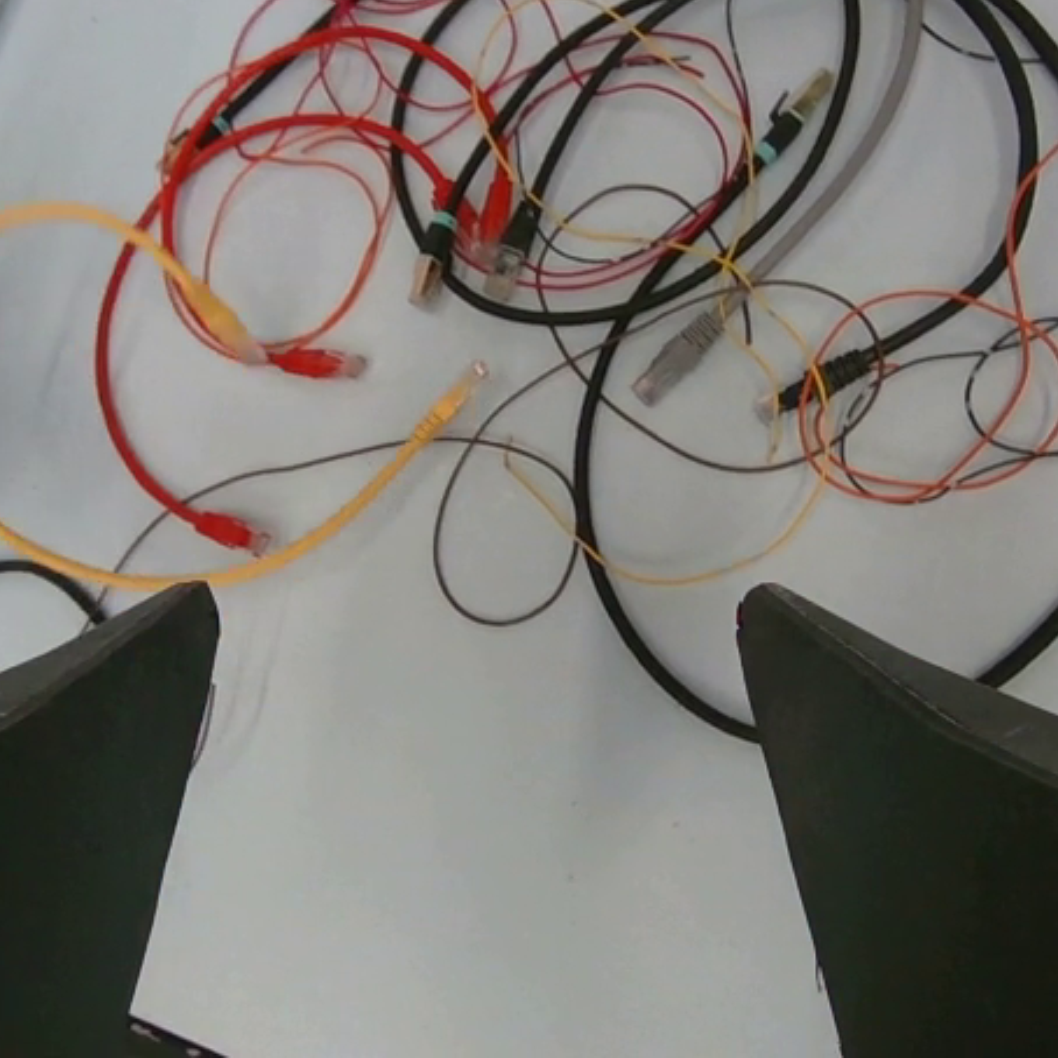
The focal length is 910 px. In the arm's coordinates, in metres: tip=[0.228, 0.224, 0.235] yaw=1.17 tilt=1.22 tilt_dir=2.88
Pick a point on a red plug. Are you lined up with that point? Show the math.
Red plug: at (229, 532)
Where the gripper would land if lowered vertically: (684, 708)
Gap right in the image ≈ -0.192 m
Gap up in the image ≈ 0.081 m
Image right, in the arm's axes = (cos(yaw), sin(yaw)) = (cos(1.17), sin(1.17)) = (0.390, 0.921)
Image up, in the arm's axes = (-sin(yaw), cos(yaw)) = (-0.921, 0.390)
Move = gap right × image right + gap up × image up = -0.192 × (0.390, 0.921) + 0.081 × (-0.921, 0.390) = (-0.149, -0.145) m
New position = tip + move = (0.228, 0.224) + (-0.149, -0.145) = (0.079, 0.079) m
Distance to move = √((-0.149)² + (-0.145)²) = 0.208 m
Lined up (within 0.02 m)? 0.208 ≥ 0.02, so no
